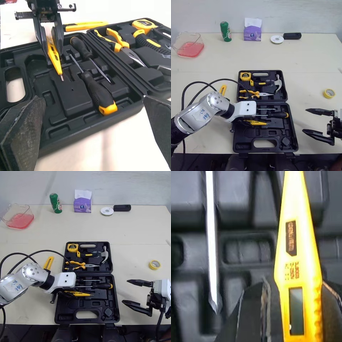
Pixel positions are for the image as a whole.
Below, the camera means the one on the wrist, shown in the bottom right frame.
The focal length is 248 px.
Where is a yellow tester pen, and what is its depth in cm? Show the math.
Pixel: (293, 238)
Opposite edges: (276, 283), (322, 280)
Span in pixels = sqrt((322 - 276)^2 + (283 - 280)^2) = 46 px
Actual span: about 1.8 cm
Distance = focal length * actual span / span in pixels = 248 * 1.8 / 46 = 9.7 cm
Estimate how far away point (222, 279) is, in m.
0.112
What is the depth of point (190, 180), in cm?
10.7
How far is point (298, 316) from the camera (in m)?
0.090
